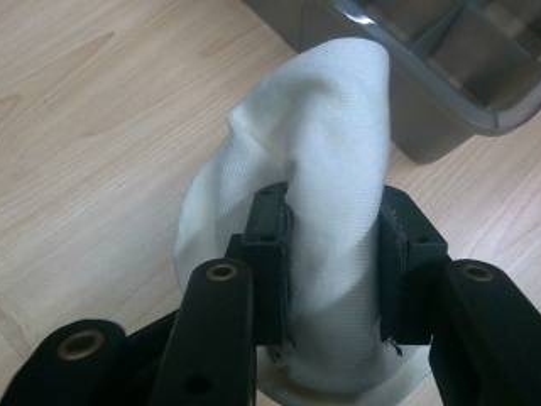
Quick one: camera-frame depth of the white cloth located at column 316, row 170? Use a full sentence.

The white cloth located at column 316, row 170 has a depth from the camera of 0.090m.

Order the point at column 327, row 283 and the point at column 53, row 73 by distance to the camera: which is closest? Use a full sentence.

Looking at the point at column 327, row 283 and the point at column 53, row 73, the camera sits closer to the point at column 327, row 283.

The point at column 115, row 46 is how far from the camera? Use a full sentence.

The camera is separated from the point at column 115, row 46 by 0.256m.

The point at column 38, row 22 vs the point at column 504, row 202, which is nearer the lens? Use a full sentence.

Looking at the point at column 38, row 22 and the point at column 504, row 202, the camera sits closer to the point at column 504, row 202.

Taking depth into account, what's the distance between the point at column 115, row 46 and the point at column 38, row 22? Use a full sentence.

From the point at column 115, row 46 to the point at column 38, row 22 it is 0.057m.

